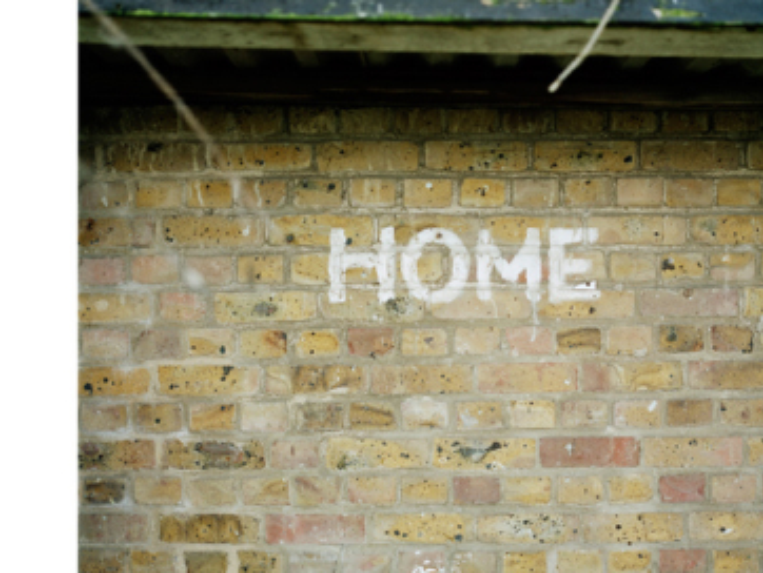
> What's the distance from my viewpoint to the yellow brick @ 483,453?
143.5 cm.
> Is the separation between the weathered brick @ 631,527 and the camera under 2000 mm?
Yes.
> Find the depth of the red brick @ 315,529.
142.7 cm.
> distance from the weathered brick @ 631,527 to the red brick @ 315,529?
67.7 cm.
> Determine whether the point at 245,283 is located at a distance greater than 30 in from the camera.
Yes.
